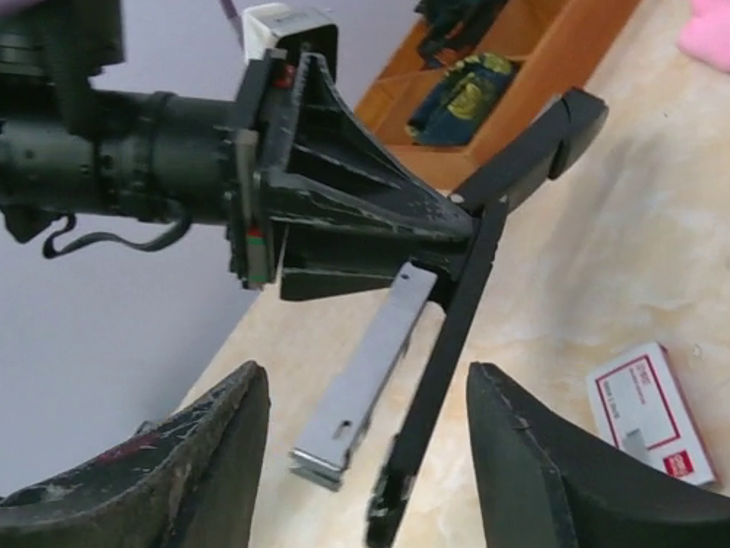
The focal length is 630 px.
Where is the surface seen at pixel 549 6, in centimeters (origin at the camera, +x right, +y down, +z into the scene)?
(14.6, -21.1, 49.5)

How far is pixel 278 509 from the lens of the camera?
43.8 cm

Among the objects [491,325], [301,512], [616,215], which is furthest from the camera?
[301,512]

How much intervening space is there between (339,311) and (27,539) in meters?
0.49

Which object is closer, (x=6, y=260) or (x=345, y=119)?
(x=345, y=119)

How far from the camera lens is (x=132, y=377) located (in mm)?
704

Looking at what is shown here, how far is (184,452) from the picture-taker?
9.0 centimetres

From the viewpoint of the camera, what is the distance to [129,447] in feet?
0.31

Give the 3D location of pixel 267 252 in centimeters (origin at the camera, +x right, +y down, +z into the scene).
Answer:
(-3.9, -0.9, 26.1)

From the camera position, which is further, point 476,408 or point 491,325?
point 491,325

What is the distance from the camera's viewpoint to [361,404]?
0.20 metres

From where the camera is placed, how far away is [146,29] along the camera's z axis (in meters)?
0.63

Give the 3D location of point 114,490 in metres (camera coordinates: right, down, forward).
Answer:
(-0.030, 0.026, 0.075)

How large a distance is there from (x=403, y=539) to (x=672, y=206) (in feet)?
0.75

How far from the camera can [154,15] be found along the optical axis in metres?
0.63

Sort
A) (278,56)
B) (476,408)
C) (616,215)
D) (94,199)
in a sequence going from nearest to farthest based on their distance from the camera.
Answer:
(476,408) < (94,199) < (278,56) < (616,215)

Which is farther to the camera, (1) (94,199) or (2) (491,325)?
(2) (491,325)

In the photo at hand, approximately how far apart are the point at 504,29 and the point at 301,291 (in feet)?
1.12

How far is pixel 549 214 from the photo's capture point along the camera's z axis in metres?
0.40

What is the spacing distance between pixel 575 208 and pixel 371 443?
0.642ft

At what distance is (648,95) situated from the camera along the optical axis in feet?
1.30

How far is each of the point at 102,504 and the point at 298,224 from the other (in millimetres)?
209

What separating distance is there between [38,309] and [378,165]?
51.6cm
